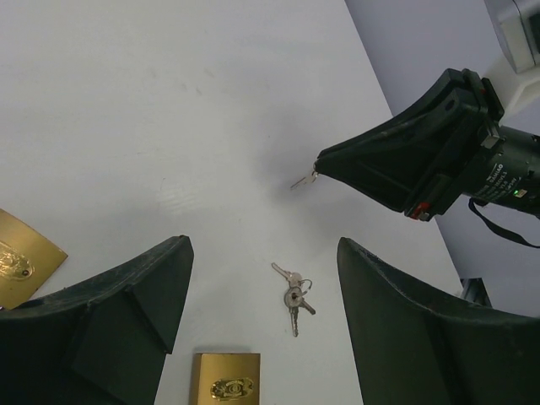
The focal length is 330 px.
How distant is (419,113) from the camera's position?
0.245m

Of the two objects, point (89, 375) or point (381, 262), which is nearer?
point (89, 375)

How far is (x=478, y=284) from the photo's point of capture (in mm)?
711

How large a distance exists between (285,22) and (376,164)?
33.0cm

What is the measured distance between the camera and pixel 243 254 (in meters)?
0.305

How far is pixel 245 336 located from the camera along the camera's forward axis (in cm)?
28.1

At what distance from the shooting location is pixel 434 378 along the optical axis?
0.061 meters

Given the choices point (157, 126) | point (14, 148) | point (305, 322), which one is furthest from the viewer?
point (305, 322)

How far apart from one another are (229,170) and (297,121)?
0.493ft

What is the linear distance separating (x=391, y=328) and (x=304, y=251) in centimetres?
28.6

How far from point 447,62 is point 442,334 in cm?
73.7

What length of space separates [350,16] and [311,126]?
0.377m

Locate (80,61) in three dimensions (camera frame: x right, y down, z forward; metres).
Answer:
(-0.147, -0.110, 0.249)

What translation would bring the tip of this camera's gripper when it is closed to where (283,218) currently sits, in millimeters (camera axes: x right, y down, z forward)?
(16, -2, 207)

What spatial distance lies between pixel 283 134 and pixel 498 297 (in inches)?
24.27

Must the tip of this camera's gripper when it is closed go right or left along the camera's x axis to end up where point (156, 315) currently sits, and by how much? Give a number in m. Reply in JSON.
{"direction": "left", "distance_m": 0.033}

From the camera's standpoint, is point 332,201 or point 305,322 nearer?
point 305,322

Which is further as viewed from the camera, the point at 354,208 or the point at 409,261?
the point at 409,261

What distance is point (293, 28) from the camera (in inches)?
19.26

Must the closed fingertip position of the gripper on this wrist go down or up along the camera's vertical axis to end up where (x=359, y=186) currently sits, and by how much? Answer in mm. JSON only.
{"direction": "up", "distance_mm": 33}

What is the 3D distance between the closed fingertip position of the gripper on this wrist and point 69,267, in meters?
0.138

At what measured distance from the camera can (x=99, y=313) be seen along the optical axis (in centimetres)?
7.2

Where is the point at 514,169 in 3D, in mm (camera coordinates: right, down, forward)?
(164, -25, 223)

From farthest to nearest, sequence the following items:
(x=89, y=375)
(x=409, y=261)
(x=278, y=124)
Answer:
1. (x=409, y=261)
2. (x=278, y=124)
3. (x=89, y=375)

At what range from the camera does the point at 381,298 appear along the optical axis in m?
0.086

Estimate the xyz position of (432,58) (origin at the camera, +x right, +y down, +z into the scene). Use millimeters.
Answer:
(322, -298, 663)

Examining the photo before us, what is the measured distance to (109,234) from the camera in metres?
0.228
